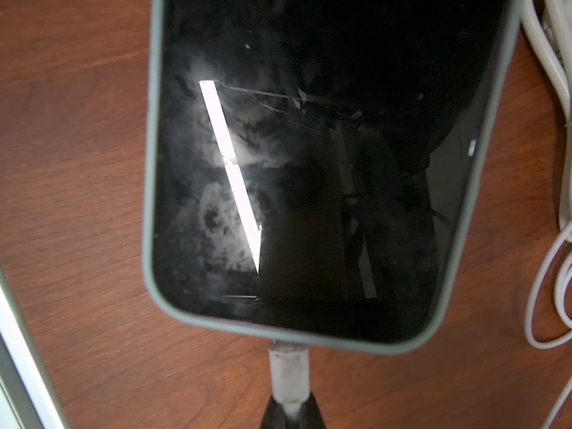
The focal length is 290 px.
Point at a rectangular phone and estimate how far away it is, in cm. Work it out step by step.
Position in the image: (323, 102)
Opposite edges: (146, 161), (480, 174)
Apparent span = √((480 − 146)² + (174 − 161)²) = 334 px
Actual span ≈ 7.5 cm
Depth = focal length × actual span / apparent span = 290 × 7.5 / 334 = 6.5 cm
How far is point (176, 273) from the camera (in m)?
0.070
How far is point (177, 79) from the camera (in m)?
0.064
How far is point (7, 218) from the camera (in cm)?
14.1
